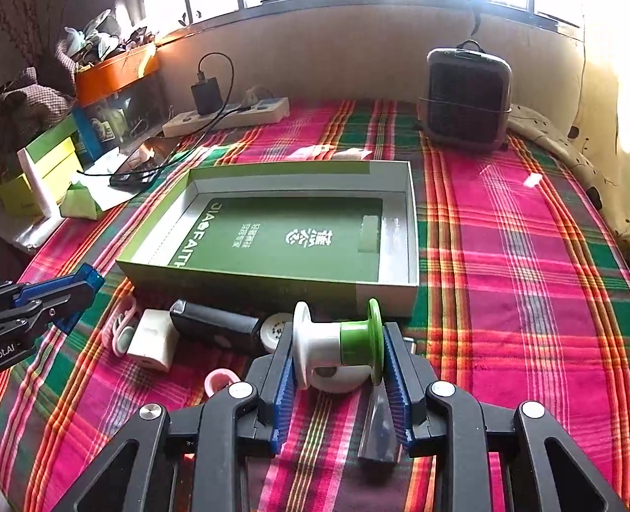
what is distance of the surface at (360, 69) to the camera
0.485 metres.
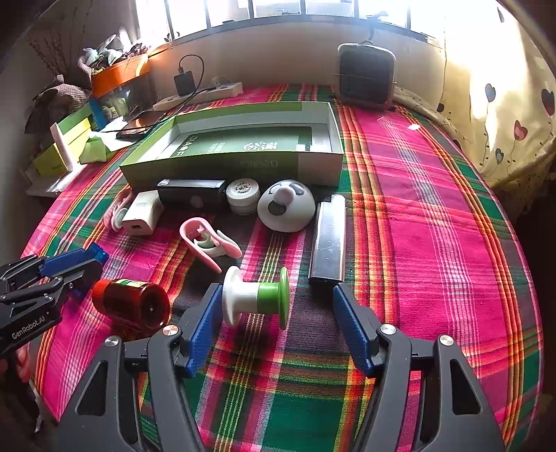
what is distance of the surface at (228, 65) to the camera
0.467 metres.
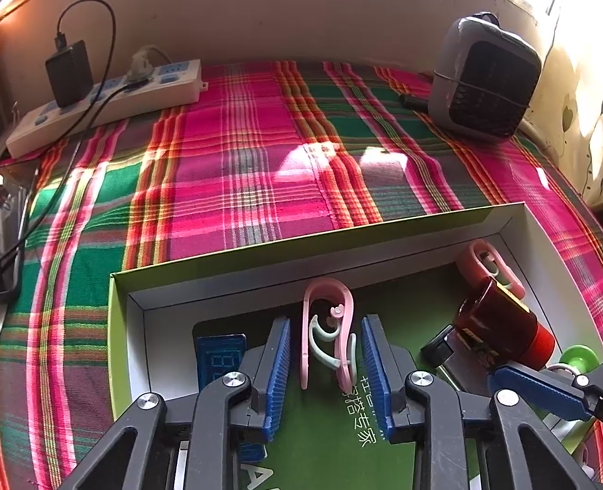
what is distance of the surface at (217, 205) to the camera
0.172 metres.
